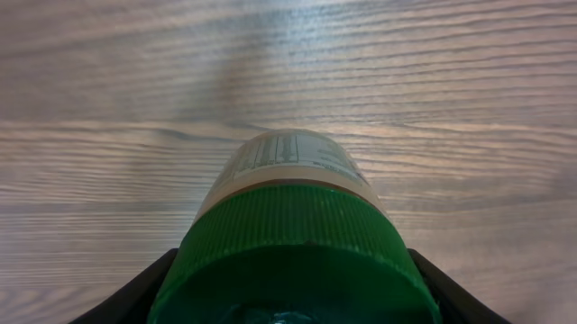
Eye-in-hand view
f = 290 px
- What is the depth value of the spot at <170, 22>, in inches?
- About 8.5 in
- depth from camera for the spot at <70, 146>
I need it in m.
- About 0.239 m
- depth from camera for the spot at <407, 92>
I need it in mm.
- About 251 mm
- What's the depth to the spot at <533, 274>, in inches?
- About 13.2 in
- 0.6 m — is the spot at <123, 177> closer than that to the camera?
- Yes
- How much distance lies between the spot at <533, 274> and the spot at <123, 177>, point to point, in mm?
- About 449 mm
